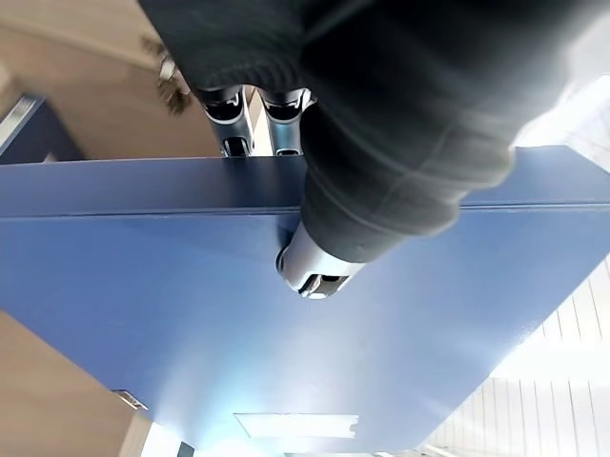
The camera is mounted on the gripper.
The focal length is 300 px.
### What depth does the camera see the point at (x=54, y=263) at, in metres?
0.114

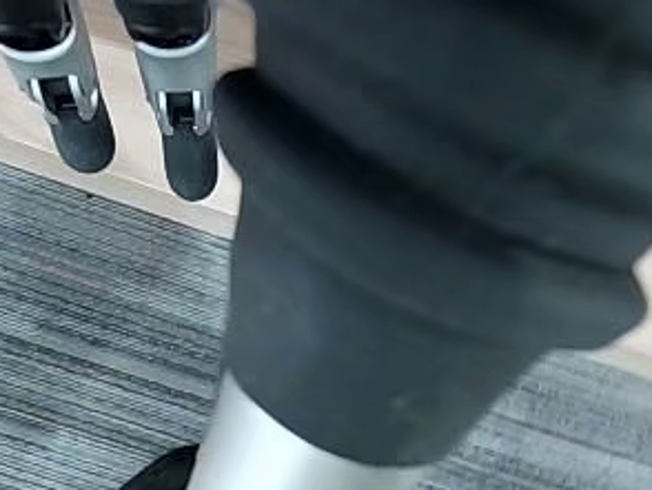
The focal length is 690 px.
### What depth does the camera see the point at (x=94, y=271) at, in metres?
0.611

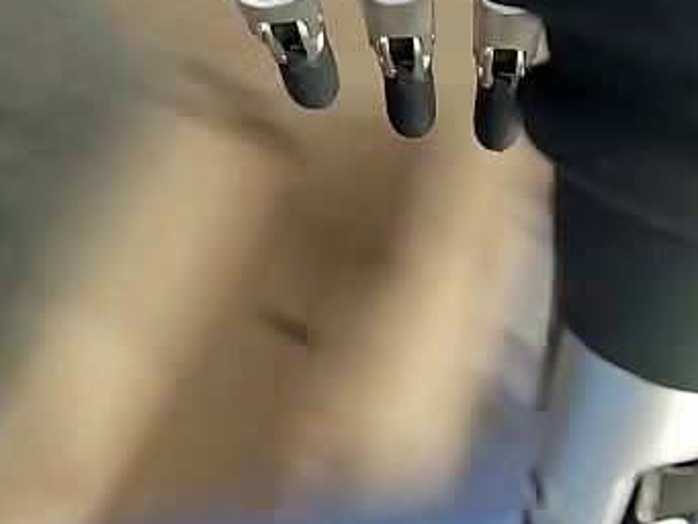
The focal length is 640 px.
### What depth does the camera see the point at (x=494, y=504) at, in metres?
0.150

